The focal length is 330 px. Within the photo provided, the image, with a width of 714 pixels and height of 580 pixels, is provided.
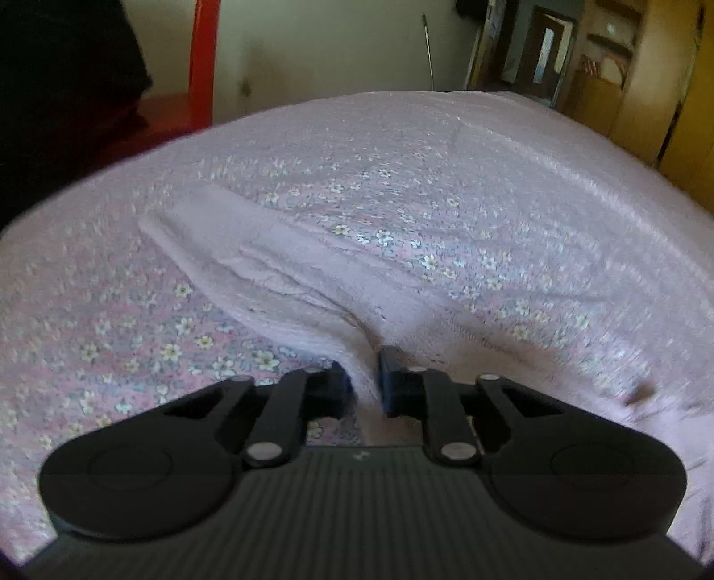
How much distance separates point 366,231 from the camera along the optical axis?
0.828 ft

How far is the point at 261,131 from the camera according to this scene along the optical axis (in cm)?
37.4

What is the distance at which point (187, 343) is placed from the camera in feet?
0.54

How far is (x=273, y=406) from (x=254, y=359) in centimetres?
9.5

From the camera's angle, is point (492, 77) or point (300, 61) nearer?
point (300, 61)

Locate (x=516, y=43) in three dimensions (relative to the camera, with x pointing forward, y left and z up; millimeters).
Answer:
(2406, -1510, 2286)

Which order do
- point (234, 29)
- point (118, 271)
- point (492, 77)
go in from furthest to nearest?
point (492, 77) → point (234, 29) → point (118, 271)

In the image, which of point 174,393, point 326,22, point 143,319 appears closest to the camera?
point 174,393

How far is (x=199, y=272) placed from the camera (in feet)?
0.66

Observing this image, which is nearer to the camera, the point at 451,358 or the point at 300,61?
the point at 451,358

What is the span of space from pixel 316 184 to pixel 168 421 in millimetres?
259

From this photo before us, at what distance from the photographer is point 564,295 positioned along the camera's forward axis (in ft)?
0.77

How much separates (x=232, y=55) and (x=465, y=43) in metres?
2.10

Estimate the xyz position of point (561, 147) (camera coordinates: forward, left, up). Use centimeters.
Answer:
(58.3, -42.4, 27.5)

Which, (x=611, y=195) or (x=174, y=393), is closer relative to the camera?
(x=174, y=393)

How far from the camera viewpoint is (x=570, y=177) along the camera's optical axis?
1.468 ft

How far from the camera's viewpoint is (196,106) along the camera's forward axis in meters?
0.55

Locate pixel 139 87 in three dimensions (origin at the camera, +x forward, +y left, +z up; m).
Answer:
(0.480, 0.454, 0.383)

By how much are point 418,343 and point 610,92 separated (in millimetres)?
2792

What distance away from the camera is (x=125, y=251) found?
20.7 cm

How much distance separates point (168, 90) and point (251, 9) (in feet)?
1.68

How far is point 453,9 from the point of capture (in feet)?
6.28

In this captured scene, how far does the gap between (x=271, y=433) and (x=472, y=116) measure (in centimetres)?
66.3
